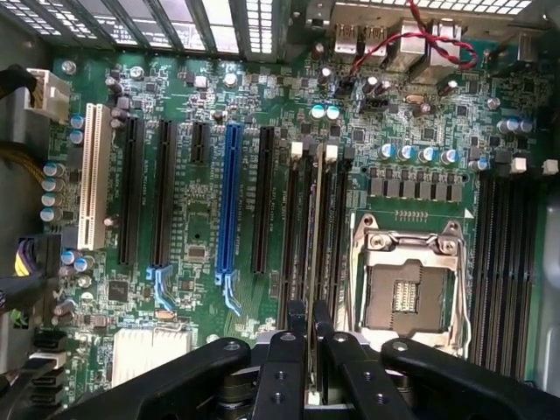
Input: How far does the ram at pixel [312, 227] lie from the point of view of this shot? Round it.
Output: 21 centimeters
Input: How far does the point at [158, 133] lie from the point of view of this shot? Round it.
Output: 21 centimeters
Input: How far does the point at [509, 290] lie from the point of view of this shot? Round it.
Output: 22 centimeters
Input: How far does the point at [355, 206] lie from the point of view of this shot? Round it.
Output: 22 centimeters
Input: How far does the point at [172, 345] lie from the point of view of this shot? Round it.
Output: 21 centimeters
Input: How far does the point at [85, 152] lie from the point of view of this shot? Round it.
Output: 20 centimeters
